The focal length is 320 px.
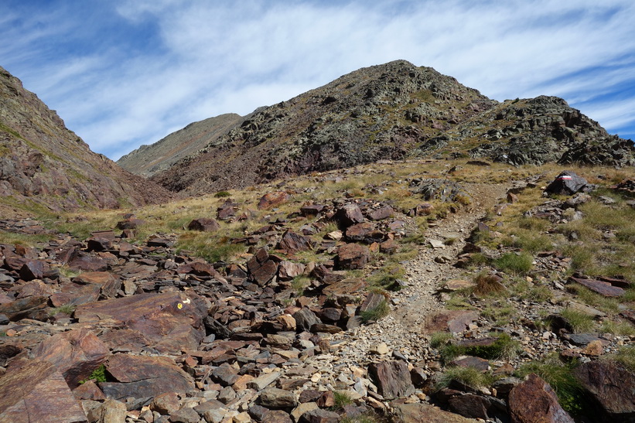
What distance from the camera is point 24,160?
24.8 m

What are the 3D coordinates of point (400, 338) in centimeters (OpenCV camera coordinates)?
(190, 291, 742)

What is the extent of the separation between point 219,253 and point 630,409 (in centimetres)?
1298

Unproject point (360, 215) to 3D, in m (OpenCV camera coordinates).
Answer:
(2.10, 0.19, 15.95)

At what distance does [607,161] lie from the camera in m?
22.6

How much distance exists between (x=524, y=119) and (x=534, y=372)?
4262 centimetres

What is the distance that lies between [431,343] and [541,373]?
199 cm

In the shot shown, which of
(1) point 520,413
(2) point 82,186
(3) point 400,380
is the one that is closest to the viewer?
(1) point 520,413

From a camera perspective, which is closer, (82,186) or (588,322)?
(588,322)

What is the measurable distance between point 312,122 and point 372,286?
5069cm

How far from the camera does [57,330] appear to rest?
6.95m

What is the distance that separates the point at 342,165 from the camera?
45.1 metres

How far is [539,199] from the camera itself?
51.5 ft

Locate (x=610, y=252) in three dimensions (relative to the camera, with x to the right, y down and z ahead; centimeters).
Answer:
(921, 129, 1016)

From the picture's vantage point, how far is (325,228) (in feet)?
52.2

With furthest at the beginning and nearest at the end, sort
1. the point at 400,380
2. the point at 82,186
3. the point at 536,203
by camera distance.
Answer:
the point at 82,186 → the point at 536,203 → the point at 400,380

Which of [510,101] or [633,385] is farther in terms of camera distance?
[510,101]

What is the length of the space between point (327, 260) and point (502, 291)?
6.26 meters

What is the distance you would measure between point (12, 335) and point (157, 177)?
69.4 m

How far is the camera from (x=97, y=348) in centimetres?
591

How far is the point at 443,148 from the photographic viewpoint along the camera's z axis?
39969mm

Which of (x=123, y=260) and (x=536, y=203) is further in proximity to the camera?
(x=536, y=203)

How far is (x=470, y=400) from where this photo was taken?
5023 millimetres
